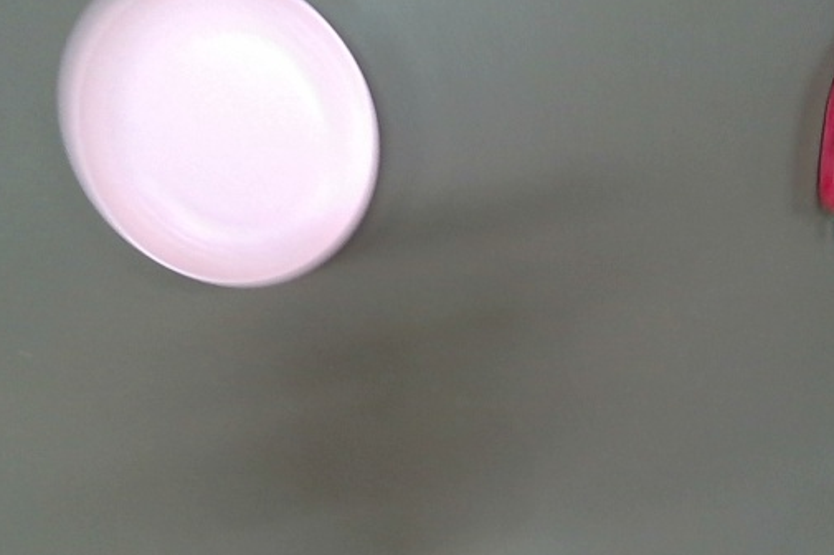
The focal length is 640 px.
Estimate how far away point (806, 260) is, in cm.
49.9
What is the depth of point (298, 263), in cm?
45.2
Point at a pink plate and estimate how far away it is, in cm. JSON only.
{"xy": [218, 119], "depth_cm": 42.4}
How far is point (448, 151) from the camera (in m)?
0.449
